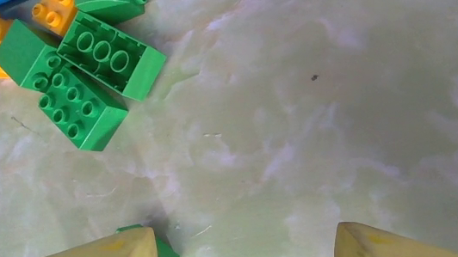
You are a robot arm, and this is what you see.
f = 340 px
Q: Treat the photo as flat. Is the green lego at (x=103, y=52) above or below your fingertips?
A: above
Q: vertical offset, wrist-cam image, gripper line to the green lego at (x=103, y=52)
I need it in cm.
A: up 1.9
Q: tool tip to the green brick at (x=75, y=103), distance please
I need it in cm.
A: 15.4
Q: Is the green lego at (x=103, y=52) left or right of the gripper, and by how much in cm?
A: left 8.5
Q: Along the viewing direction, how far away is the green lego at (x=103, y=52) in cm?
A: 20.6
